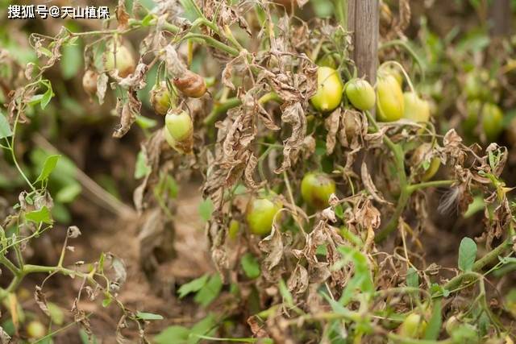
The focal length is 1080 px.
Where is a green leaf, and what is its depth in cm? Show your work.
Pixel: (434, 322)
Edges: (430, 339), (439, 299)
Size in the image = sqrt((439 - 430)**2 + (339 - 299)**2) = 41 px
Actual size ~ 4.5 cm
Depth = focal length * actual size / size in the image = 1080 * 4.5 / 41 = 118.5 cm
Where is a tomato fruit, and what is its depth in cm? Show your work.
Pixel: (389, 98)
Edges: (386, 73), (391, 121)
Size in the image = sqrt((391 - 386)**2 + (121 - 73)**2) = 48 px
Actual size ~ 6.4 cm
Depth = focal length * actual size / size in the image = 1080 * 6.4 / 48 = 144.0 cm
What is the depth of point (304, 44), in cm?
145.8
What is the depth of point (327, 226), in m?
1.30
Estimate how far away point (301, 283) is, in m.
1.32
